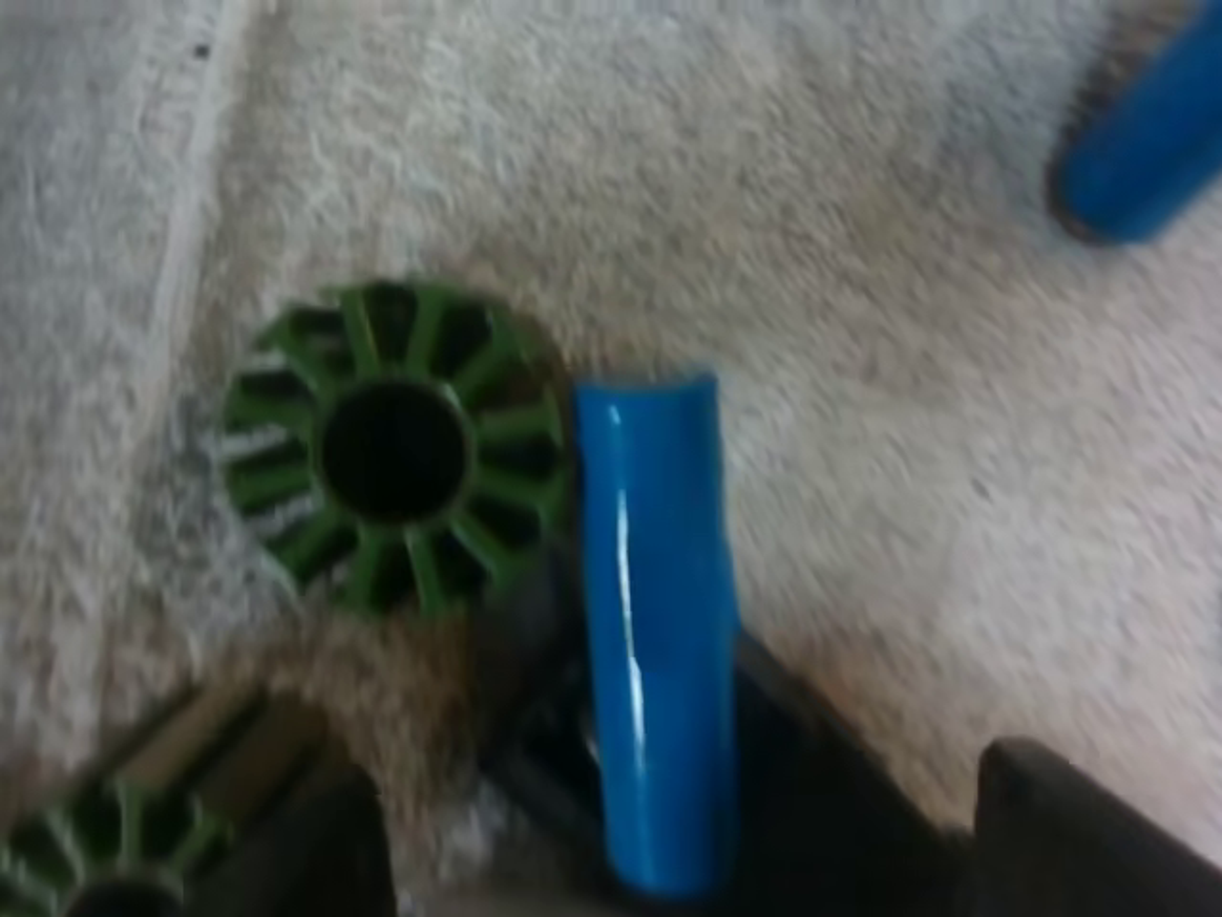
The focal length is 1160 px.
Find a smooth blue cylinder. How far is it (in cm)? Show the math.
Location: (659, 574)
Edge pixels: (591, 645), (736, 633)
Size in pixels = sqrt((736 - 591)**2 + (645 - 633)**2) = 145 px
Actual size ~ 1.9 cm
Distance = focal length * actual size / size in pixels = 1160 * 1.9 / 145 = 15.2 cm
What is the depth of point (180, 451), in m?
0.175
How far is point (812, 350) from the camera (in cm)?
17.4
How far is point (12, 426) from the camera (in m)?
0.174
